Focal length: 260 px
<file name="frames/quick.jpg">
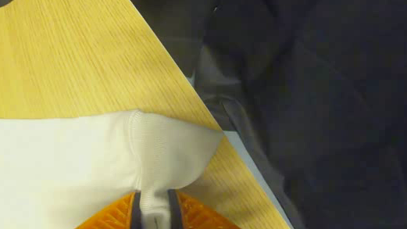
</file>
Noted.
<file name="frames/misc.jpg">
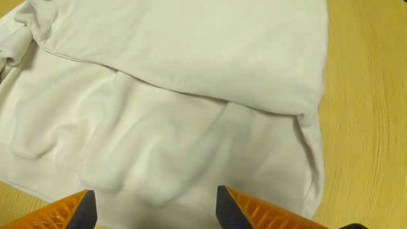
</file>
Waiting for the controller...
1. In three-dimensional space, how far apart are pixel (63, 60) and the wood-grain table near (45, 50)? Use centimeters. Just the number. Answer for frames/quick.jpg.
2.4
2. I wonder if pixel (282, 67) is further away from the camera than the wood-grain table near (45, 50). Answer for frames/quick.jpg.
yes
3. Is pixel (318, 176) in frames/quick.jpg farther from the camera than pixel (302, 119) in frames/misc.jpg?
yes
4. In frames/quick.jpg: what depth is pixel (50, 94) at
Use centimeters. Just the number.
17.8
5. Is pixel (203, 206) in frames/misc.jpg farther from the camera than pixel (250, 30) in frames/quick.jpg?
no
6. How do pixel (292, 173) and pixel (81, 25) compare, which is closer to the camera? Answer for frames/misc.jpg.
pixel (292, 173)
